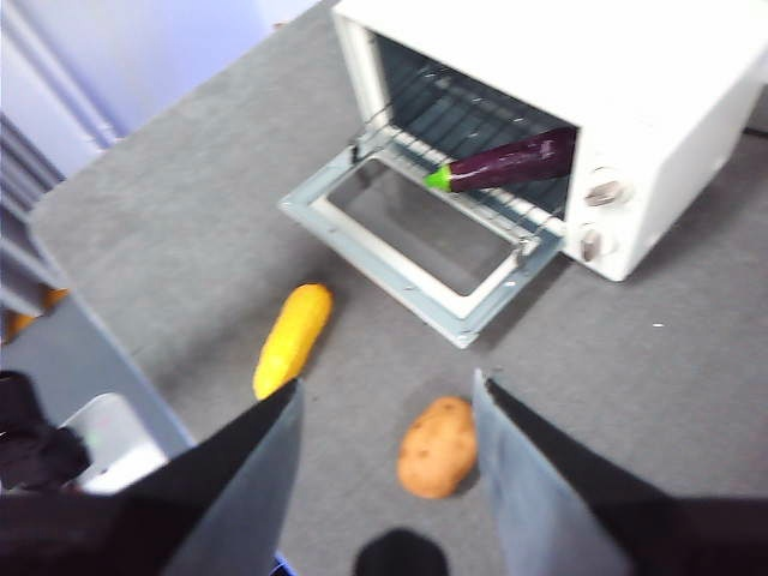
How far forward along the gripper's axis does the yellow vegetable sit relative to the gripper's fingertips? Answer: 15.0 in
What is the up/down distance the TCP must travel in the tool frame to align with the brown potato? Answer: 8.6 in down
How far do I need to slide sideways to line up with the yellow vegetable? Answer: 3.9 in left
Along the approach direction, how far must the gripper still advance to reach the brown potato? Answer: 10.3 in
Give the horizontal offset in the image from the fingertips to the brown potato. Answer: 1.5 in right
